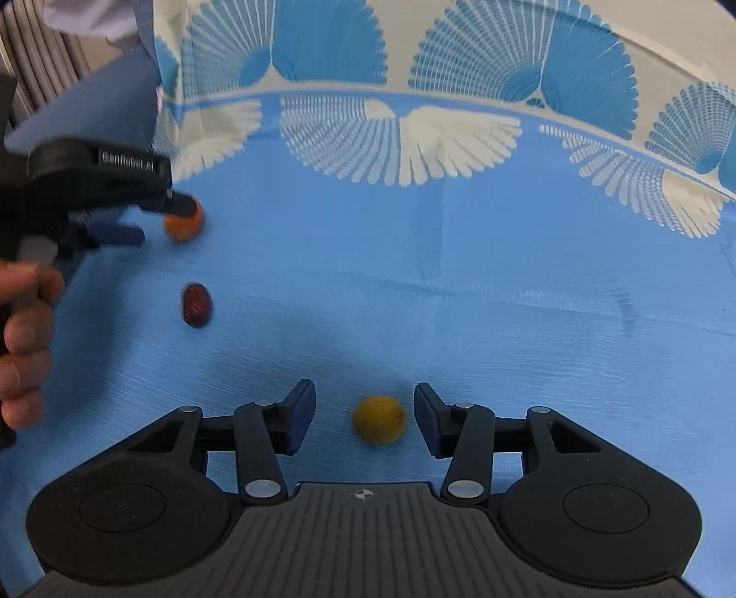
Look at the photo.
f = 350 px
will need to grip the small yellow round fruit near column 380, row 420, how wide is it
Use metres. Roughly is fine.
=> 0.03
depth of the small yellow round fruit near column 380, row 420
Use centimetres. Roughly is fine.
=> 17
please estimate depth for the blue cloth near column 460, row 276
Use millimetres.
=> 226
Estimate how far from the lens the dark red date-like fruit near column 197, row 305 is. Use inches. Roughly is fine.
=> 9
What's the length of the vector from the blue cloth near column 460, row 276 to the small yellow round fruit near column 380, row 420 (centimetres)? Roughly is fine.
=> 11
